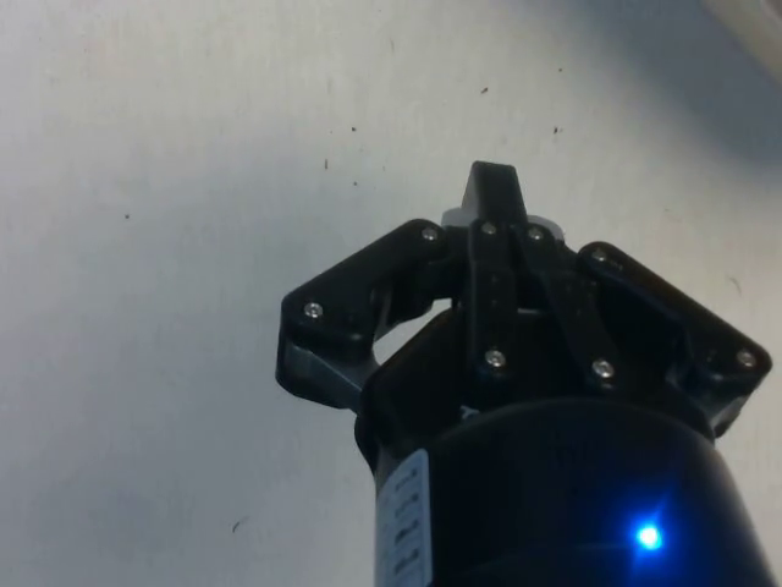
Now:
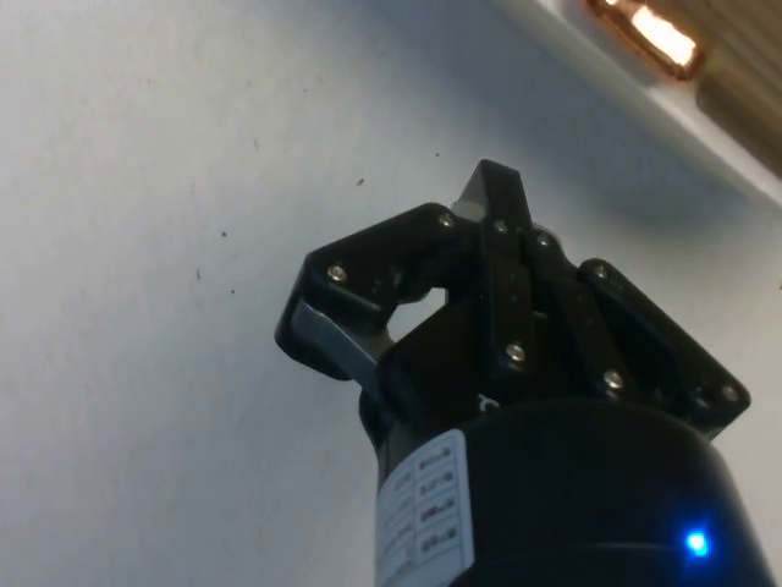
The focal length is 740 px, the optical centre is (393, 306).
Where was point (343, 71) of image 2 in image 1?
out of view
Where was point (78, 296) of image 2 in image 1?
[218, 175]
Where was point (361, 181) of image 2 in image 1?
[485, 89]
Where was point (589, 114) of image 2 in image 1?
[710, 43]
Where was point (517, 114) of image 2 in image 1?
[642, 36]
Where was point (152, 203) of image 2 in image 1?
[292, 94]
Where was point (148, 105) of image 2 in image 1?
[299, 0]
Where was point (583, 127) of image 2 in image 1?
[702, 55]
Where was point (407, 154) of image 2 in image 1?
[532, 67]
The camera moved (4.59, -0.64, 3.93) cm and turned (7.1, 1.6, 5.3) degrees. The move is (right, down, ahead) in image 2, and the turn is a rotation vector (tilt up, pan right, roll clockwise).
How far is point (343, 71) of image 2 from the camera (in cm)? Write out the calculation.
Match in image 1: out of view, so can't triangulate
Depth ≈ 35.8 cm
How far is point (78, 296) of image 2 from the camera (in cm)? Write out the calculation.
Match in image 1: (218, 175)
Lens distortion: small
Corrected for the turn = (218, 175) rotated by (-7.1, -1.6, -5.3) degrees = (191, 285)
Shift in x = 191 − 78 = 113 px
Pixels from centre = 191 − 393 = -202 px
Depth = (focal length × move right − pixels from centre × move ahead) ÷ shift = (740 × 4.59 − (-202) × 3.93) ÷ 113 = (3396.6 − (-793.86)) ÷ 113 = 4190.46 ÷ 113 = 37.1 cm
